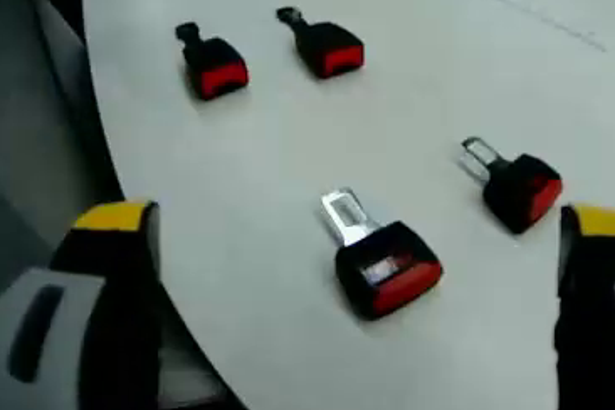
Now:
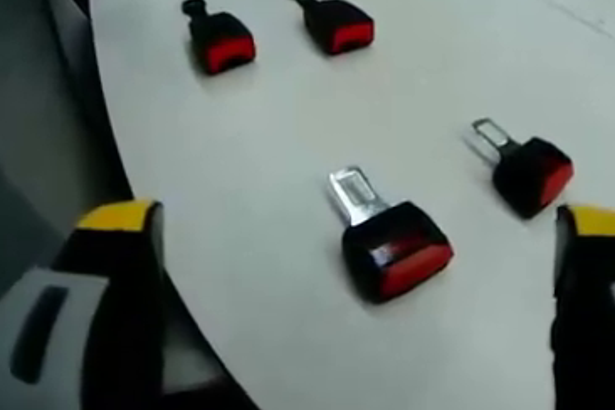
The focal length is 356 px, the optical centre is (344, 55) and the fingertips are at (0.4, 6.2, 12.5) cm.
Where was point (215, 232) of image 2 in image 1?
[213, 253]
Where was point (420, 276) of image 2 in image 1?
[412, 293]
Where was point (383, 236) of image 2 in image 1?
[375, 255]
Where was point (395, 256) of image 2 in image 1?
[387, 275]
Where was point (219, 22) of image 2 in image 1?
[212, 48]
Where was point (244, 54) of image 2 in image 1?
[237, 79]
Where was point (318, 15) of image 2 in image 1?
[309, 39]
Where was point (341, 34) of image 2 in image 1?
[332, 58]
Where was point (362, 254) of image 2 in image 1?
[354, 273]
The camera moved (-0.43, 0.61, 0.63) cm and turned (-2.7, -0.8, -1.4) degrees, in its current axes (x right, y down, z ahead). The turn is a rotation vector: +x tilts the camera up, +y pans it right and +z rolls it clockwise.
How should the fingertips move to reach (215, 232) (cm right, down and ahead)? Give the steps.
In image 1: (213, 253)
Lens distortion: too large to triangulate
Estimated depth: about 18.4 cm
Right of the camera: about -7.7 cm
Down from the camera: about 10.6 cm
Offset = (right, down, depth) - fingertips = (-7.7, 10.6, 18.4) - (0.4, 6.2, 12.5) = (-8.1, 4.4, 5.9) cm
Between the fingers? no
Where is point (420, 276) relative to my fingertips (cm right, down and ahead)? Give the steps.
In image 1: (412, 293)
Lens distortion: too large to triangulate
Estimated depth: about 15.7 cm
Right of the camera: about 4.0 cm
Down from the camera: about 11.6 cm
Offset = (right, down, depth) - fingertips = (4.0, 11.6, 15.7) - (0.4, 6.2, 12.5) = (3.6, 5.4, 3.2) cm
Between the fingers? no
